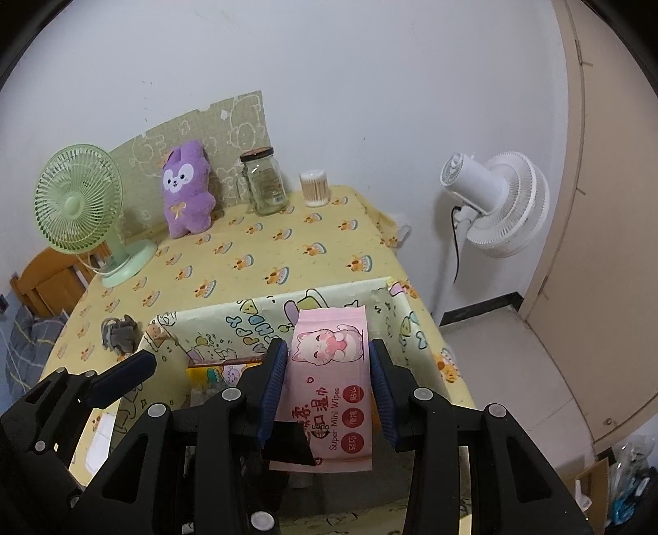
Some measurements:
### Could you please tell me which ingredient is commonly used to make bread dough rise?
Yeast

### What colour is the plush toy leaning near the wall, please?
Purple

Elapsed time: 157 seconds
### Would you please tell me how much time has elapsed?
The elapsed time is 157 seconds.

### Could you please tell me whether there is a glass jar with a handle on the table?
Yes, there is.

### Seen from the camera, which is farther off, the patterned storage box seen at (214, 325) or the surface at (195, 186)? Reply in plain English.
Of the patterned storage box seen at (214, 325) and the surface at (195, 186), the more remote from the camera is the surface at (195, 186).

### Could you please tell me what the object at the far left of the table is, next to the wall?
A green fan

